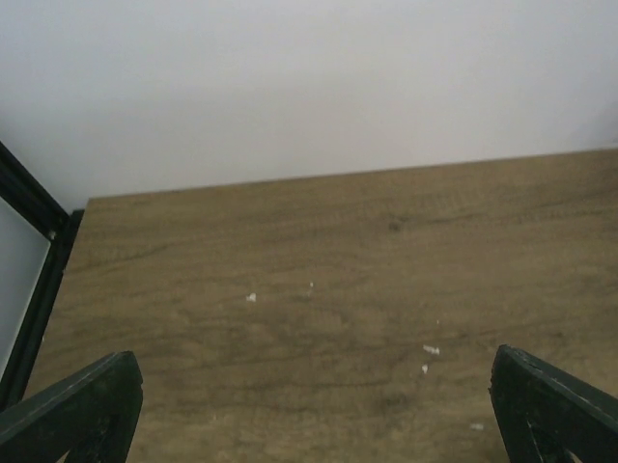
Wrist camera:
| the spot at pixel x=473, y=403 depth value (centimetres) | 33 |
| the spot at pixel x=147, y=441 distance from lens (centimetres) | 32 |
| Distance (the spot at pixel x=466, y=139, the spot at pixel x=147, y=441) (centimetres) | 47 |
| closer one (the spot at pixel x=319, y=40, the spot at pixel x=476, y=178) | spot at pixel x=319, y=40 |
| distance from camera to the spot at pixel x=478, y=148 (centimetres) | 48 |
